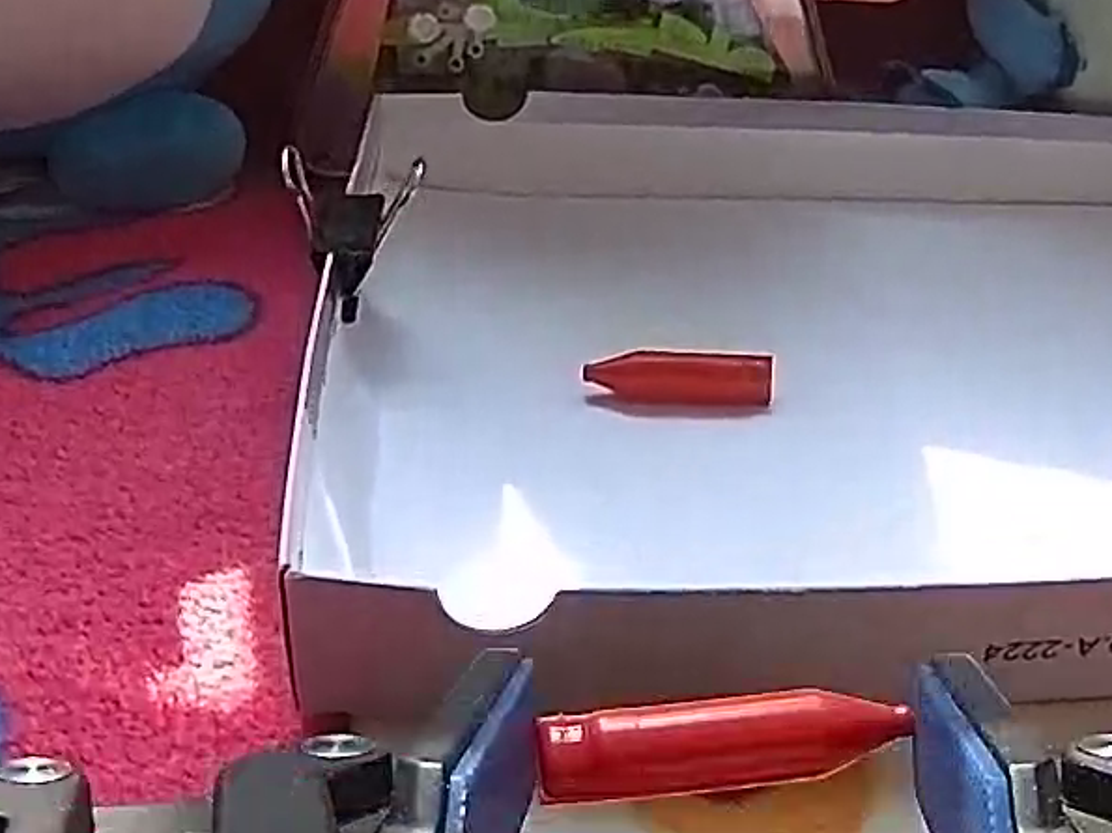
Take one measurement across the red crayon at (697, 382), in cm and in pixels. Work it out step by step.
Physical size ≈ 4.7 cm
Endpoints: (581, 380), (772, 384)
Size in pixels = sqrt((772 - 581)^2 + (384 - 380)^2) = 191 px
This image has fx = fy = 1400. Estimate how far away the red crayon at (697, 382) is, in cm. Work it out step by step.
Depth = focal length * physical size / size in pixels = 1400 * 4.7 / 191 = 34.5 cm
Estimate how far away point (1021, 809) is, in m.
0.105
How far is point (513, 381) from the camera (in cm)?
34.2
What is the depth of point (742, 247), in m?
0.417
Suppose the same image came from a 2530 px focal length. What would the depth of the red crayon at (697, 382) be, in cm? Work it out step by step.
Depth = focal length * physical size / size in pixels = 2530 * 4.7 / 191 = 62.3 cm
